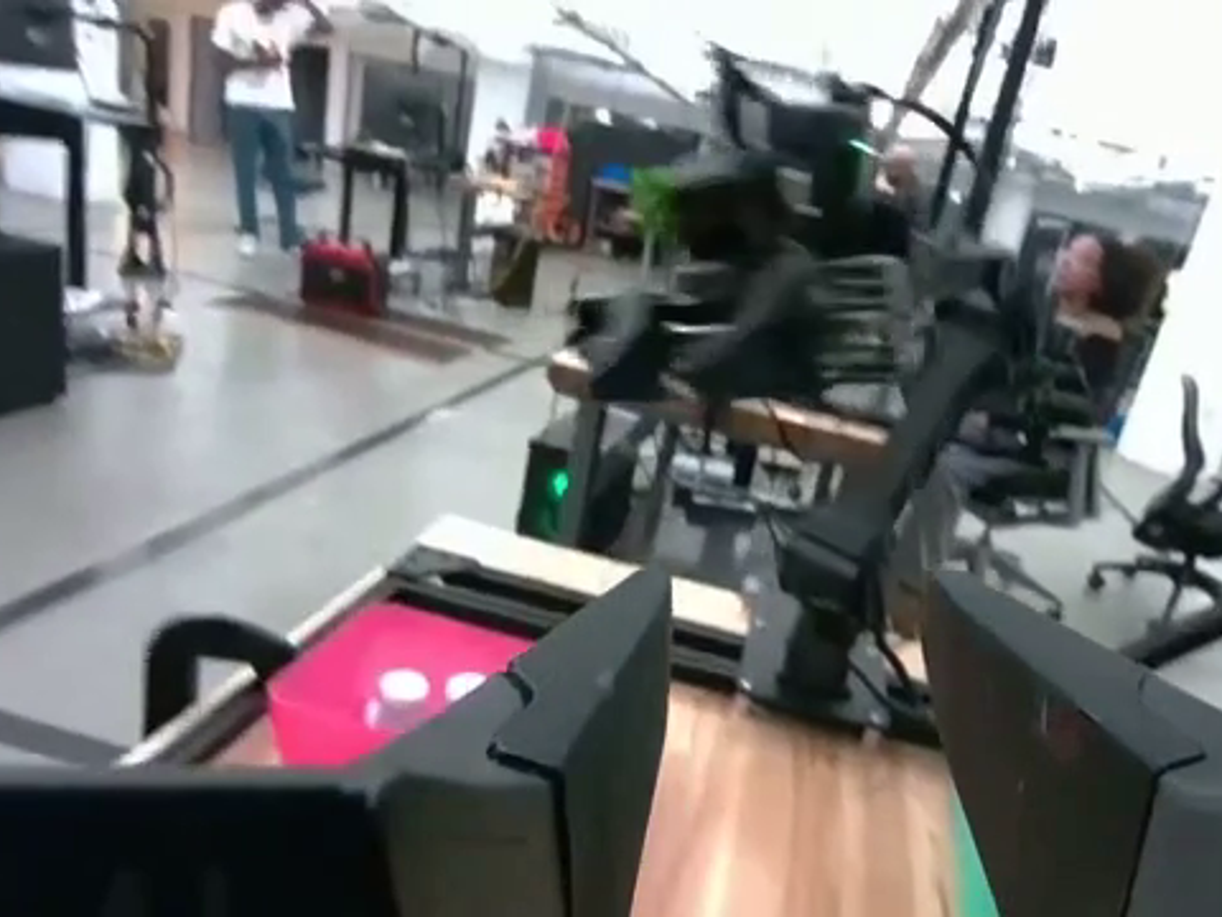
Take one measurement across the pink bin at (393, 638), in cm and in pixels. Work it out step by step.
True size ≈ 14.0 cm
Edges: (276, 735), (463, 622)
Size in the image = √((463 - 276)² + (735 - 622)²) = 218 px
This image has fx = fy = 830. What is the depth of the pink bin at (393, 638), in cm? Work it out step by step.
Depth = focal length × true size / size in the image = 830 × 14.0 / 218 = 53.3 cm
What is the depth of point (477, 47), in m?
4.86
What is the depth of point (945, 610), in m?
0.10
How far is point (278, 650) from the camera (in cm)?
55.7
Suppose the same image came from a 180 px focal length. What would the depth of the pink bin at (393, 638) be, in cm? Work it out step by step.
Depth = focal length × true size / size in the image = 180 × 14.0 / 218 = 11.6 cm
